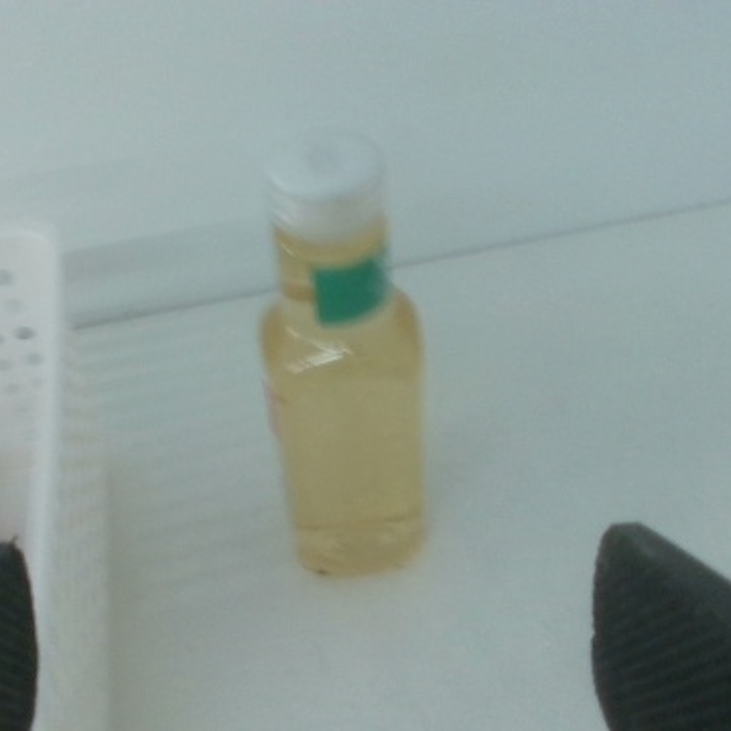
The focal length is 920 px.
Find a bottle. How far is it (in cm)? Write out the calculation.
Location: (340, 325)
Edges: (264, 362), (419, 342)
Apparent size = sqrt((419 - 264)^2 + (362 - 342)^2) = 156 px
Real size ≈ 5.7 cm
Depth = focal length * real size / apparent size = 920 * 5.7 / 156 = 33.6 cm
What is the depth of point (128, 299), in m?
0.57
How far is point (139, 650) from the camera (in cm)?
41.4
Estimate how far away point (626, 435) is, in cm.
46.3
